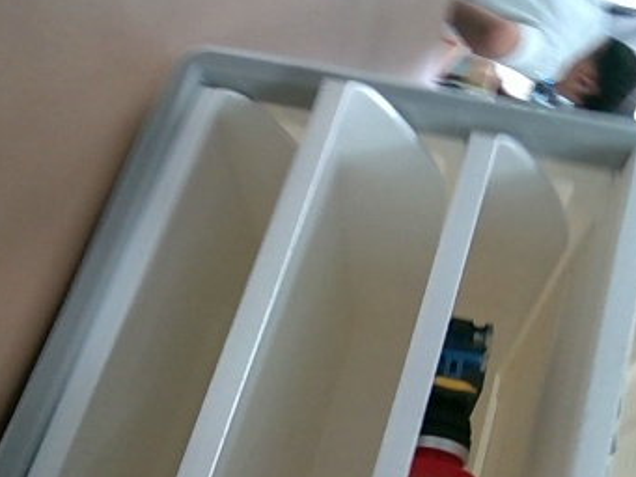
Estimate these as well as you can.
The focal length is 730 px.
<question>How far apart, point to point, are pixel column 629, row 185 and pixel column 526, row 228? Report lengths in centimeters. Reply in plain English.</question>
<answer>The distance from pixel column 629, row 185 to pixel column 526, row 228 is 7.3 cm.</answer>
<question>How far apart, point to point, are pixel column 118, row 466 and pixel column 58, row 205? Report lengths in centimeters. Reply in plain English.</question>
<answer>The distance from pixel column 118, row 466 to pixel column 58, row 205 is 12.3 cm.</answer>
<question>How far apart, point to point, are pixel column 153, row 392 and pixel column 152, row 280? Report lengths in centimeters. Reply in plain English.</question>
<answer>The distance from pixel column 153, row 392 to pixel column 152, row 280 is 6.0 cm.</answer>
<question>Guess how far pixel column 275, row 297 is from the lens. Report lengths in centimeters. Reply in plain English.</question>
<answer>In camera coordinates, pixel column 275, row 297 has a depth of 28.1 cm.</answer>
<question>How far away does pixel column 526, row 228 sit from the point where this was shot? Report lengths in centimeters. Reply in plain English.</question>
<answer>The distance between the lens and pixel column 526, row 228 is 36.9 cm.</answer>
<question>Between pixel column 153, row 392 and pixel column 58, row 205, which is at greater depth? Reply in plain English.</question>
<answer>Of pixel column 153, row 392 and pixel column 58, row 205, the camera is farther from pixel column 153, row 392.</answer>
